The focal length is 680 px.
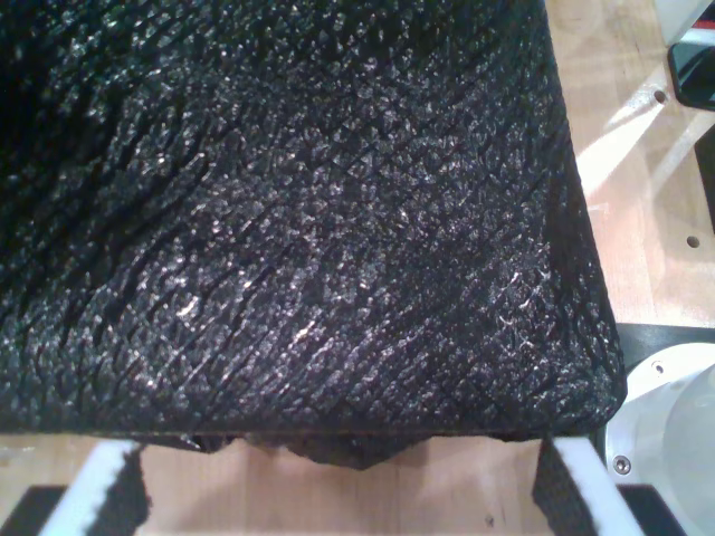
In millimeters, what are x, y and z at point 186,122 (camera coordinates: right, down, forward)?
(-66, -58, 262)

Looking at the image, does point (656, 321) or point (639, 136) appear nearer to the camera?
point (656, 321)

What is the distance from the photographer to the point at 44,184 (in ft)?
0.789

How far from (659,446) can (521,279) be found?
122mm

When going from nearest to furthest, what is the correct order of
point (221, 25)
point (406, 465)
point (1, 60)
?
point (1, 60)
point (221, 25)
point (406, 465)

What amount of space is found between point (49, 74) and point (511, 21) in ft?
0.657

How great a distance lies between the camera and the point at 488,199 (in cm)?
26.8

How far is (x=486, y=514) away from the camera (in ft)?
1.034

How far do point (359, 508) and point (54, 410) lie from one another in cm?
14.7

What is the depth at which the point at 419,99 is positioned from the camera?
11.23 inches

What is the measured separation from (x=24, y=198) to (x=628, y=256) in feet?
0.984

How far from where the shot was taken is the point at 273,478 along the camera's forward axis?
0.307 metres

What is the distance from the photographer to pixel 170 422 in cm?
22.4

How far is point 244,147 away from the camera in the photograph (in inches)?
10.24

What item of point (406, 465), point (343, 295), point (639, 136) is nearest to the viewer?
point (343, 295)

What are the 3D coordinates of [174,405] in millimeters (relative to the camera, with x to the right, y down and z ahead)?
(-60, 43, 223)

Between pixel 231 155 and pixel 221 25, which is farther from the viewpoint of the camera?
pixel 221 25

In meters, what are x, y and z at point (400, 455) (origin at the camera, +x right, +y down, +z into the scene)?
(0.019, 0.085, 0.319)

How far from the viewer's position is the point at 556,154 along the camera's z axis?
0.938 ft

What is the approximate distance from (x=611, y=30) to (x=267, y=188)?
303mm

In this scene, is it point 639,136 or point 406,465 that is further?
point 639,136

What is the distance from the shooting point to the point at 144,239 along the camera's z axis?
9.34 inches
